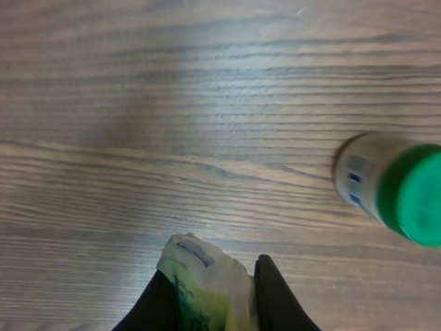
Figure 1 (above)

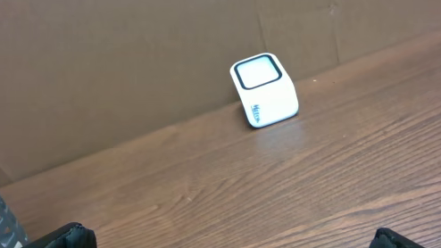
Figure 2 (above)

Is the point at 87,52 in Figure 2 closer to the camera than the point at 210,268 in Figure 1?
no
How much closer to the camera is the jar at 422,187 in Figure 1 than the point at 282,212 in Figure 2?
5.2 in
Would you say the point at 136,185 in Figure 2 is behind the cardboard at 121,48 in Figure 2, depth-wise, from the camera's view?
no
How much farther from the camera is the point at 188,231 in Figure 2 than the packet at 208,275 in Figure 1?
10.6 in
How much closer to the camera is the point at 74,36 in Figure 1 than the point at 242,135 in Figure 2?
11.0 in
